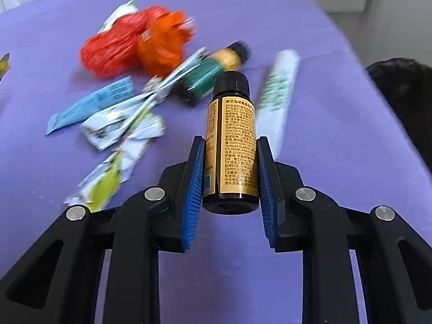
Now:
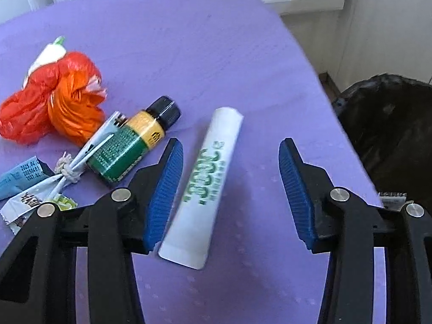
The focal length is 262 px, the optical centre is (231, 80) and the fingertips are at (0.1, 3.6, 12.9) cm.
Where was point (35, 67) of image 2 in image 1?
[116, 17]
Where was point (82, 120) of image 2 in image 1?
[172, 52]
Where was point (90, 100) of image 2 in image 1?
[183, 36]
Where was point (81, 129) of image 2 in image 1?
[170, 59]
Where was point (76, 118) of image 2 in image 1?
[167, 50]
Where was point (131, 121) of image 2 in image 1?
[215, 55]
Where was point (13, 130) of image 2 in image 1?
[99, 62]
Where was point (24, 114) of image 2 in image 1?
[111, 49]
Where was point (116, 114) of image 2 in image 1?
[202, 49]
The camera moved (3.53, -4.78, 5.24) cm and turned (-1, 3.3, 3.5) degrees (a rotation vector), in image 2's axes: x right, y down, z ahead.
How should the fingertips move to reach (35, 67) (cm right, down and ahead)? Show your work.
Match in image 1: (116, 17)
Lens distortion: too large to triangulate
Depth by eye: about 19.2 cm
Right of the camera: about -18.2 cm
Down from the camera: about -1.2 cm
From the fingertips = (right, down, depth) - fingertips = (-18.2, -1.2, 19.2) - (0.1, 3.6, 12.9) = (-18.3, -4.8, 6.3) cm
If I closed now, would that point be between the fingertips? no
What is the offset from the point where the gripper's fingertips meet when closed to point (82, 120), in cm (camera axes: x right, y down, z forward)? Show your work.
Match in image 1: (172, 52)
Lens distortion: too large to triangulate
Depth by eye: about 14.1 cm
Right of the camera: about -9.2 cm
Down from the camera: about 2.5 cm
From the fingertips = (right, down, depth) - fingertips = (-9.2, 2.5, 14.1) - (0.1, 3.6, 12.9) = (-9.3, -1.1, 1.2) cm
If I closed now, would that point be between the fingertips? no
